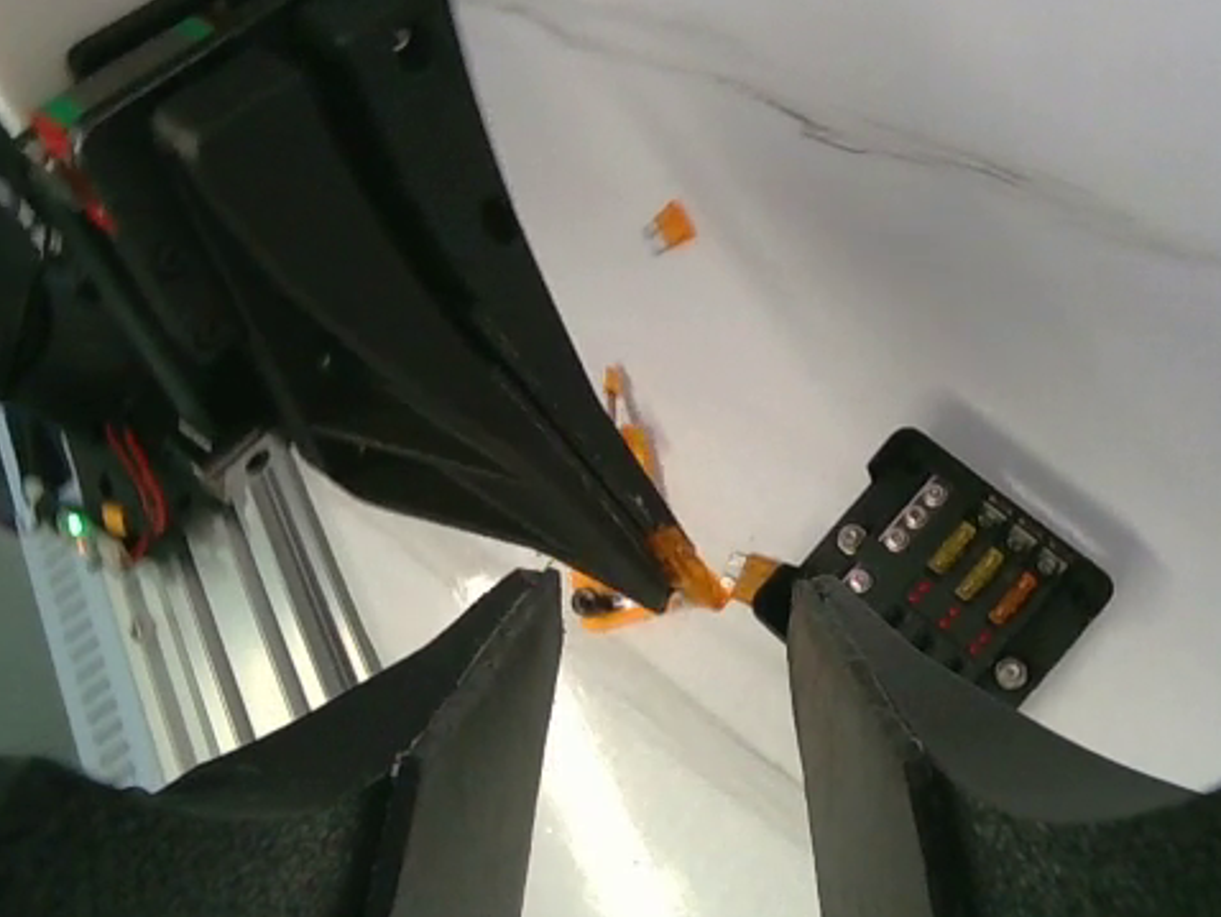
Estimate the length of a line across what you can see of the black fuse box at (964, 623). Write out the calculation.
Real size ≈ 8.6 cm
Opposite edges: (839, 519), (1037, 684)
Apparent size = √((1037 − 839)² + (684 − 519)²) = 258 px
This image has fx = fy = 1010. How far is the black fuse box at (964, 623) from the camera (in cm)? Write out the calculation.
Depth = focal length × real size / apparent size = 1010 × 8.6 / 258 = 33.7 cm
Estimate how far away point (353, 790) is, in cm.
6.7
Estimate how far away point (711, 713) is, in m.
0.374
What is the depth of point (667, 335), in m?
0.421
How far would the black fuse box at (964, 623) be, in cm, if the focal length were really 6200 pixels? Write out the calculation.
Depth = focal length × real size / apparent size = 6200 × 8.6 / 258 = 206.7 cm
